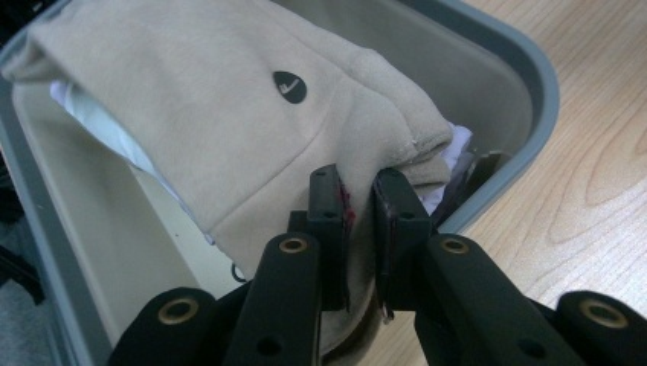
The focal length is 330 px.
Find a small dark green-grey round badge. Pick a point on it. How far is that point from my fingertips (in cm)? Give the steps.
Where the fingertips would meet: at (351, 205), depth ≈ 11.4 cm
Small dark green-grey round badge: at (290, 84), depth ≈ 12.9 cm
Forward = object depth - fingertip depth = 12.9 - 11.4 = 1.5 cm
Right of the fingertips ≈ -2.2 cm
Down from the fingertips ≈ -4.6 cm
Distance = √(forward² + right² + down²) = √(1.5² + (-2.2)² + (-4.6)²) = 5.3 cm
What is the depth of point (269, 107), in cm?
12.2
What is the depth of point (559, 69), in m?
0.200
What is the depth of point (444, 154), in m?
0.109
